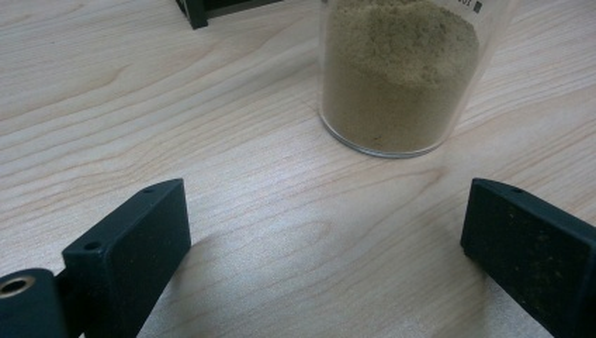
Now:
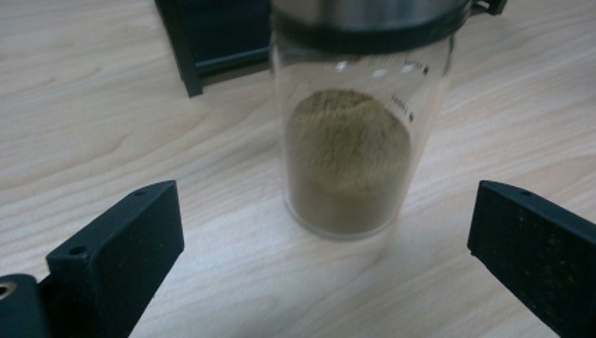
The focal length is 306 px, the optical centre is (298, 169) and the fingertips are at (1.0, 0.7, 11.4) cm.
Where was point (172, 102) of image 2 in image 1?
[173, 34]
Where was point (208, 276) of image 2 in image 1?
[245, 203]
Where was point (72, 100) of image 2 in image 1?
[54, 36]
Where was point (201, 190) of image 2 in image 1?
[221, 117]
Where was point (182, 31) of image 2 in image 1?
out of view
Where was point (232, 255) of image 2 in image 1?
[269, 180]
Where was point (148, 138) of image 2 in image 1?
[151, 70]
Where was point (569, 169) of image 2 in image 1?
out of view
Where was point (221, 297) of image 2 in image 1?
[263, 224]
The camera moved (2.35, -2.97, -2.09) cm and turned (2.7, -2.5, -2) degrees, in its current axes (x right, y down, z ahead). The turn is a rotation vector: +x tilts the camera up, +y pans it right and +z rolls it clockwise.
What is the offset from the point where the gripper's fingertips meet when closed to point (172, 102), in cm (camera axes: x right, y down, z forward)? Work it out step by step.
In image 1: (173, 34)
Lens distortion: small
With the camera's turn undone = (173, 34) rotated by (-2.7, 2.5, 2) degrees = (195, 49)
Disparity in y = 49 - 102 = -53 px
Pixels from centre = 49 - 169 = -120 px
Depth = (focal length * move down - pixels from centre * move ahead) / disparity = (306 * (-2.97) - (-120) * (-2.09)) / (-53) = (-908.82 - 250.8) / (-53) = -1159.62 / (-53) = 21.9 cm
Right of the camera = (x - centre x) * depth / focal length = (172 - 298) * 21.9 / 306 = -9.0 cm
Down from the camera = (y - centre y) * depth / focal length = (102 - 169) * 21.9 / 306 = -4.8 cm
From the fingertips = (right, down, depth) - fingertips = (-9.0, -4.8, 21.9) - (1.0, 0.7, 11.4) = (-10.0, -5.5, 10.5) cm
Would the fingertips close on that exact spot? no
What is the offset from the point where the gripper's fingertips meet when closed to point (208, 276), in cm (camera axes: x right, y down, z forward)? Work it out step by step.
In image 1: (245, 203)
Lens distortion: small
With the camera's turn undone = (245, 203) rotated by (-2.7, 2.5, 2) degrees = (257, 216)
Disparity in y = 216 - 276 = -60 px
Pixels from centre = 216 - 169 = 47 px
Depth = (focal length * move down - pixels from centre * move ahead) / disparity = (306 * (-2.97) - 47 * (-2.09)) / (-60) = (-908.82 - (-98.23)) / (-60) = -810.59 / (-60) = 13.5 cm
Right of the camera = (x - centre x) * depth / focal length = (208 - 298) * 13.5 / 306 = -4.0 cm
Down from the camera = (y - centre y) * depth / focal length = (276 - 169) * 13.5 / 306 = 4.7 cm
From the fingertips = (right, down, depth) - fingertips = (-4.0, 4.7, 13.5) - (1.0, 0.7, 11.4) = (-5.0, 4.0, 2.1) cm
Would the fingertips close on that exact spot? no
